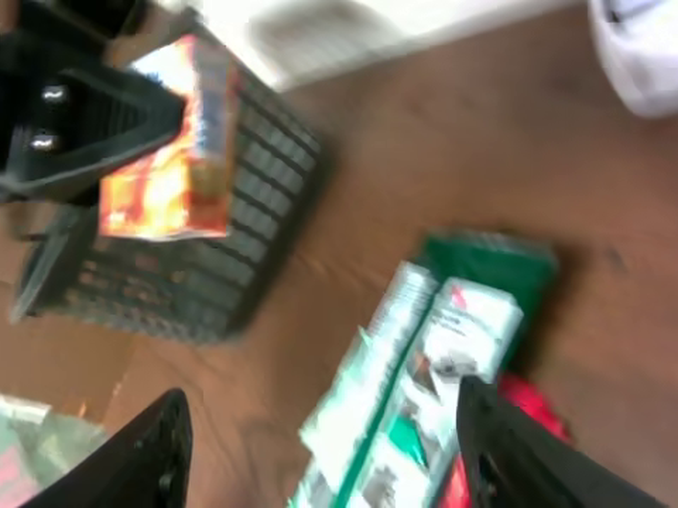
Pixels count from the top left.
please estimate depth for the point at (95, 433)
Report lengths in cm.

Approx. 94.5 cm

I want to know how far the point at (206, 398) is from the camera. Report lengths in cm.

Approx. 66.1 cm

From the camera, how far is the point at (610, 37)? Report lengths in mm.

Approx. 333 mm

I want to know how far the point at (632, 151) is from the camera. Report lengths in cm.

Approx. 35.8 cm

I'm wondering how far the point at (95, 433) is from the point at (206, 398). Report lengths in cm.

Approx. 46.6 cm

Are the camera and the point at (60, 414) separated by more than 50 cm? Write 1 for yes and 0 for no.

1

